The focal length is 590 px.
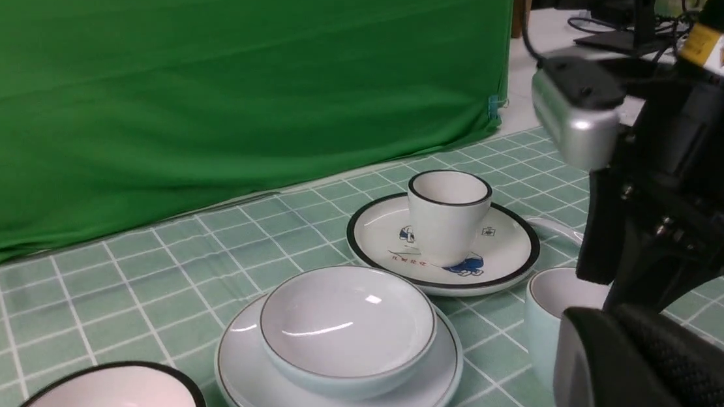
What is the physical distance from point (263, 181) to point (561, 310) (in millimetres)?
383

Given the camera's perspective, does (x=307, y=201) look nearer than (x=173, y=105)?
No

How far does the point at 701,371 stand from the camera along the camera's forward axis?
0.287 feet

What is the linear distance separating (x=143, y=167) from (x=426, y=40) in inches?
15.08

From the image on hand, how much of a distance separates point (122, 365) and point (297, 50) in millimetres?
403

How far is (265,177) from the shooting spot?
698 millimetres

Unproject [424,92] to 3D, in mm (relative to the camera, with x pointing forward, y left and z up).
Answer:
(797, -86, 151)

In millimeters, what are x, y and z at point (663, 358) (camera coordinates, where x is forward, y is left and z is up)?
(94, -48, -25)

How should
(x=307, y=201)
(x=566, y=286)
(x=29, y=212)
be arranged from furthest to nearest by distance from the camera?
(x=307, y=201) → (x=29, y=212) → (x=566, y=286)

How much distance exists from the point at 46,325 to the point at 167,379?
7.21 inches

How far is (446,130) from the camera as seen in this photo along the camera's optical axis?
84.6 cm

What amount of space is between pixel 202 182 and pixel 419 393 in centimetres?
36.1

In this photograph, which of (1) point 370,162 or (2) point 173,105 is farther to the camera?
(1) point 370,162

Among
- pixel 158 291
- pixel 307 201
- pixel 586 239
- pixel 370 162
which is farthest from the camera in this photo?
pixel 370 162

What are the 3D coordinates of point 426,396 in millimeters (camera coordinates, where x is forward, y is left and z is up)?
(407, -44, -133)

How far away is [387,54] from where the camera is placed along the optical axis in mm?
735

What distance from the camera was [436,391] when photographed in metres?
0.411

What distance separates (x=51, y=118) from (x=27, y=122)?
2.0 cm

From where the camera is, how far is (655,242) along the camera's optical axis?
0.299 metres

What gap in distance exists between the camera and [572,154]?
0.269m

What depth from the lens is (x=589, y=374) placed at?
0.093 m

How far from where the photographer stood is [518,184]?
74.4 centimetres

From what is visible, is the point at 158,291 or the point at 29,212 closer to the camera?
the point at 158,291
